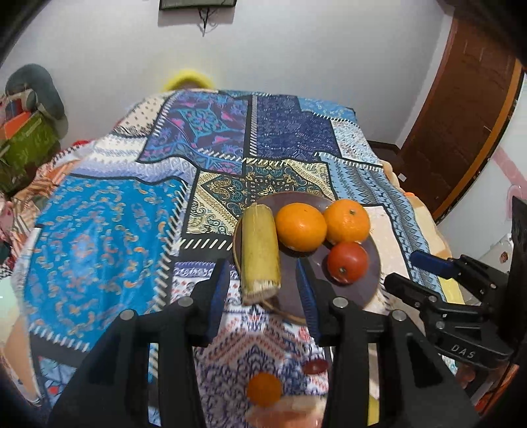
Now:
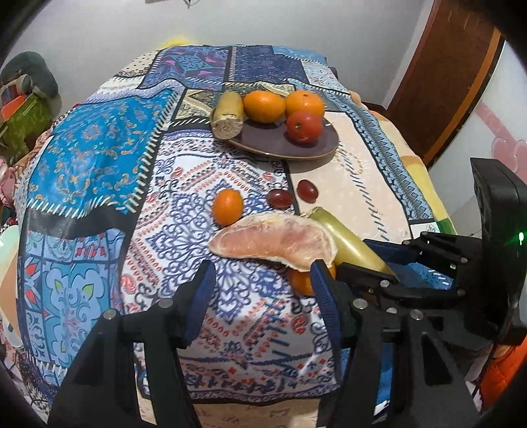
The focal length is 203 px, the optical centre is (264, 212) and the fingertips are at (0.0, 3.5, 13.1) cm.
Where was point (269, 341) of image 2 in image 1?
out of view
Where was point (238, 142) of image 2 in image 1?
[274, 305]
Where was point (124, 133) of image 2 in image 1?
[124, 253]
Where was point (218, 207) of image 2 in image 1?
[253, 392]
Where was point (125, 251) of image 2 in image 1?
out of view
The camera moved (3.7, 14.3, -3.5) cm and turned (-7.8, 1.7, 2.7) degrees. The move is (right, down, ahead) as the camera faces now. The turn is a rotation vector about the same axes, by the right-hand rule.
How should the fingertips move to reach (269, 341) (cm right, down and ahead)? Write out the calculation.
Same point in image 1: out of view, so can't triangulate
Depth ≈ 12.7 cm
Right of the camera ≈ 0.4 cm
Down from the camera ≈ 9.5 cm
From the fingertips = (right, down, depth) − fingertips = (0.4, 9.5, 12.7) − (0.0, 3.5, 13.1) = (0.4, 6.0, -0.4) cm
Is that point where the fingertips would close? no
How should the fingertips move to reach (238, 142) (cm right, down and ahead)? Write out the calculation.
Same point in image 1: (274, 305)
Lens distortion: small
Corrected for the turn = (274, 305) rotated by (7.8, -1.7, -2.7) degrees = (271, 273)
Shift in y = 273 − 142 = 131 px
Pixels from centre = 273 − 212 = 61 px
Depth = (focal length × move down − pixels from centre × move ahead) ÷ shift = (203 × 14.3 − 61 × (-3.5)) ÷ 131 = (2902.9 − (-213.5)) ÷ 131 = 3116.4 ÷ 131 = 23.8 cm
Right of the camera ≈ -3.1 cm
Down from the camera ≈ -8.6 cm
From the fingertips = (right, down, depth) − fingertips = (-3.1, -8.6, 23.8) − (0.0, 3.5, 13.1) = (-3.1, -12.1, 10.7) cm
Is that point where the fingertips would close? no
